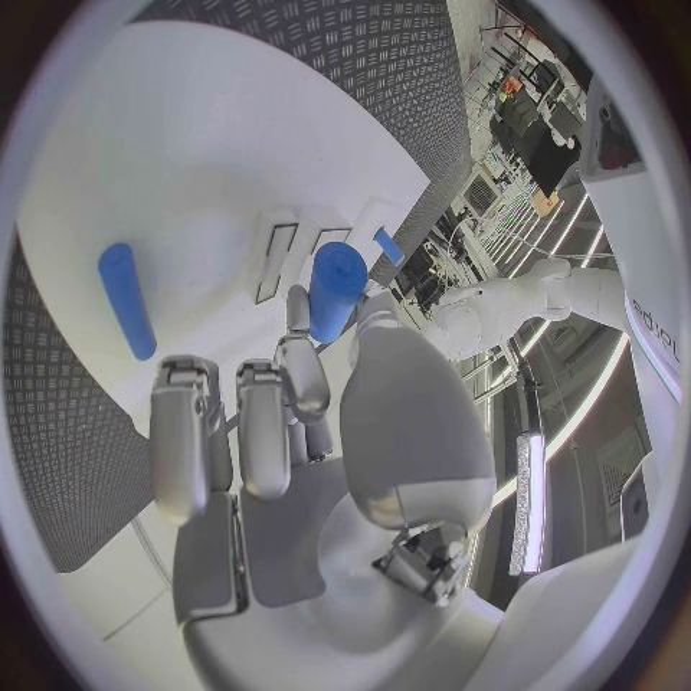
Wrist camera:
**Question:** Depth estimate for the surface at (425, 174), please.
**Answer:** 220 mm

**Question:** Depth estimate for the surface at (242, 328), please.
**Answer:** 168 mm

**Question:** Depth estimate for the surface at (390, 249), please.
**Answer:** 223 mm

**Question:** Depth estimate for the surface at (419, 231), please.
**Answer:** 441 mm

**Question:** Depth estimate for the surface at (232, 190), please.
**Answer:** 75 mm

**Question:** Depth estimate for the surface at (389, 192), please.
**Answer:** 188 mm

